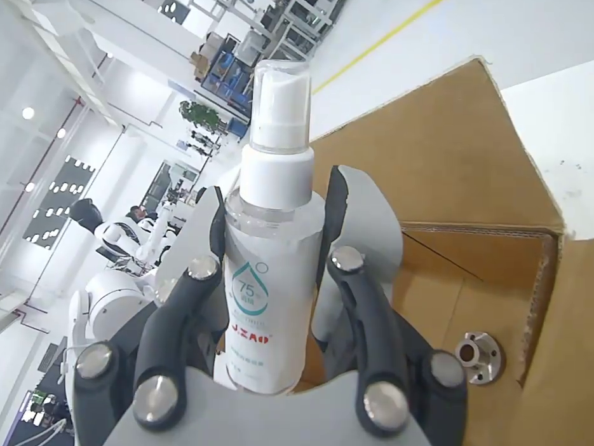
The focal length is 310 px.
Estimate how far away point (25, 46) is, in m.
4.214
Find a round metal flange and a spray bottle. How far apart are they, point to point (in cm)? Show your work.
Round metal flange: pixel (477, 351), depth ≈ 31.3 cm
Spray bottle: pixel (274, 216), depth ≈ 10.7 cm
Difference in the image plane ≈ 26.7 cm
Depth difference = 31.3 − 10.7 = 20.6 cm
Distance = √(difference in the image plane² + depth difference²) = √(26.7² + 20.6²) = 33.7 cm
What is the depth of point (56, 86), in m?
5.299
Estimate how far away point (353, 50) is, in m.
3.225
